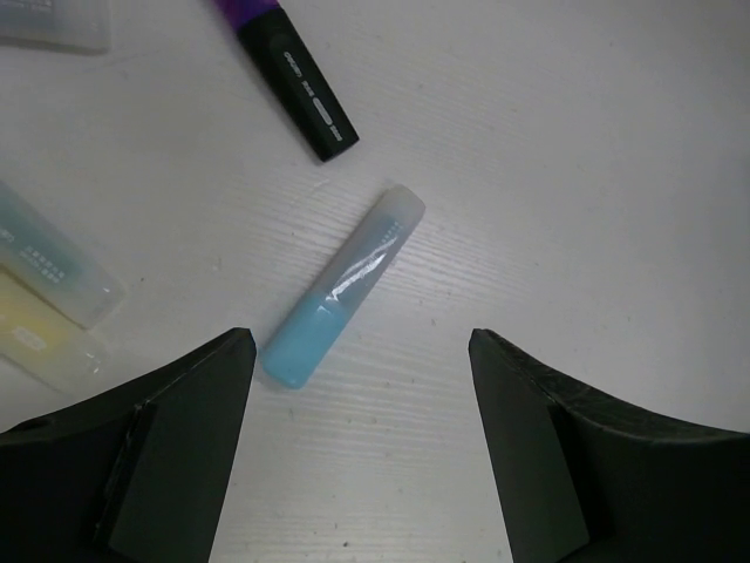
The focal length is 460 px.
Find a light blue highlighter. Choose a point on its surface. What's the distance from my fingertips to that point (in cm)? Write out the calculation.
Where the fingertips would meet: at (360, 338), depth ≈ 14.9 cm
Light blue highlighter: at (308, 333), depth ≈ 21.4 cm
Ahead = object depth - fingertip depth = 21.4 - 14.9 = 6.5 cm
Right of the fingertips ≈ -2.6 cm
Down from the fingertips ≈ 0.5 cm
Distance = √(ahead² + right² + down²) = √(6.5² + (-2.6)² + 0.5²) = 7.0 cm
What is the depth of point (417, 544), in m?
0.243
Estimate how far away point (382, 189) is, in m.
0.248
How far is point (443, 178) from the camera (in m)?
0.261
